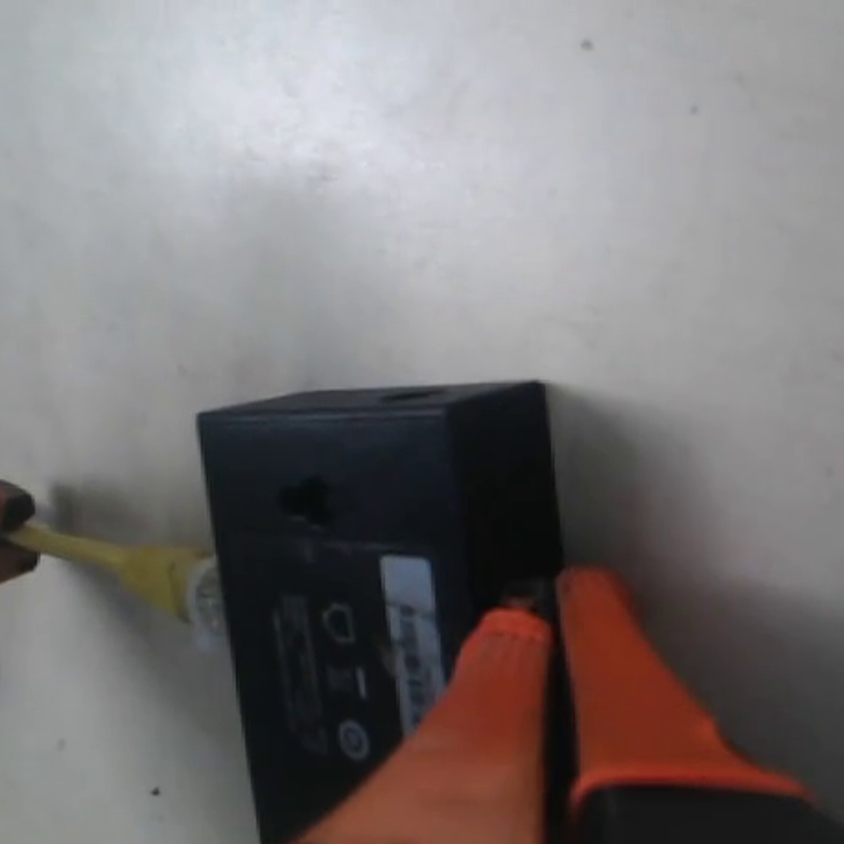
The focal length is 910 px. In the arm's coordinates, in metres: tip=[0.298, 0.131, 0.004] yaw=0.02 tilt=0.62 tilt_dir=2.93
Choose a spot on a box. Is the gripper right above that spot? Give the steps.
Box: pixel (332, 555)
Where the gripper would land: (640, 598)
Gap right in the picture ≈ -0.028 m
Gap up in the picture ≈ 0.012 m
Picture right, in the arm's axes = (cos(yaw), sin(yaw)) = (cos(0.02), sin(0.02)) = (1.000, 0.020)
Picture up, in the arm's axes = (-sin(yaw), cos(yaw)) = (-0.020, 1.000)
Move = gap right × picture right + gap up × picture up = -0.028 × (1.000, 0.020) + 0.012 × (-0.020, 1.000) = (-0.028, 0.011) m
New position = tip + move = (0.298, 0.131) + (-0.028, 0.011) = (0.270, 0.142) m
Length of the move = √((-0.028)² + 0.011²) = 0.030 m
Lined up (within 0.02 m)? 0.030 ≥ 0.02, so no
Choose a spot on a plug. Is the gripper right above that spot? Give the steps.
Plug: pixel (166, 577)
Where the gripper would land: (640, 598)
Gap right in the picture ≈ -0.086 m
Gap up in the picture ≈ -0.011 m, after correcting for the viewing angle (in raw pixels, the point is above the landing spot)
Picture right, in the arm's axes = (cos(yaw), sin(yaw)) = (cos(0.02), sin(0.02)) = (1.000, 0.020)
Picture up, in the arm's axes = (-sin(yaw), cos(yaw)) = (-0.020, 1.000)
Move = gap right × picture right + gap up × picture up = -0.086 × (1.000, 0.020) + (-0.011) × (-0.020, 1.000) = (-0.086, -0.013) m
New position = tip + move = (0.298, 0.131) + (-0.086, -0.013) = (0.212, 0.118) m
Length of the move = √((-0.086)² + (-0.013)²) = 0.087 m
Lined up (within 0.02 m)? 0.087 ≥ 0.02, so no
